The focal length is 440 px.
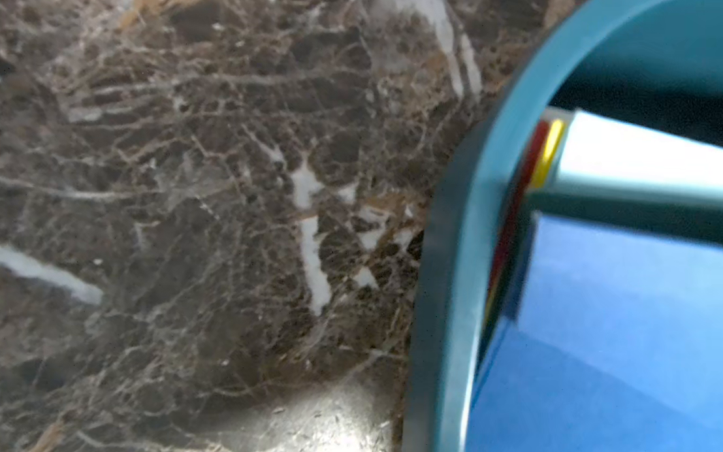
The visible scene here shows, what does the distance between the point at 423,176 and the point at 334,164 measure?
0.03 m

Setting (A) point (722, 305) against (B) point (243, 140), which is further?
(B) point (243, 140)

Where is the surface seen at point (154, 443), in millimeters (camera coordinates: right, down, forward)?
(-55, 55, 122)

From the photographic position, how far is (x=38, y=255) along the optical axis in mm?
117

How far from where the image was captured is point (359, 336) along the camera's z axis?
0.13 m

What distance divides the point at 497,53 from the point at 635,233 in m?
0.09

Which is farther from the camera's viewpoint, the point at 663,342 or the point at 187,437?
the point at 187,437

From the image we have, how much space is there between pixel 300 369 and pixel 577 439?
0.08 metres

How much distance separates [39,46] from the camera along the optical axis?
115mm

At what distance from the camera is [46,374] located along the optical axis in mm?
119

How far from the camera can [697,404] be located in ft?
0.22

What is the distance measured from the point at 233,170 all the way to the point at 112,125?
2.8 cm

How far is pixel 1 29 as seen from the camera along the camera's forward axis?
4.50 inches

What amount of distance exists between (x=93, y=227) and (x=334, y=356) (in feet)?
0.22

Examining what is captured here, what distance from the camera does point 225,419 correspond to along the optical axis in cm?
12.4

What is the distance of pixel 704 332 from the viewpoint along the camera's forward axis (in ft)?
0.20

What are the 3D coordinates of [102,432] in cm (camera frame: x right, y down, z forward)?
(-6.6, 5.1, 12.1)

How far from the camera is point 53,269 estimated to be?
118 millimetres

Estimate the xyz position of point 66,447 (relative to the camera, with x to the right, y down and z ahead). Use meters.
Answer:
(-0.074, 0.054, 0.120)

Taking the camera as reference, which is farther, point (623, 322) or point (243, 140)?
point (243, 140)

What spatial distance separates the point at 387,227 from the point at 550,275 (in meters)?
0.07
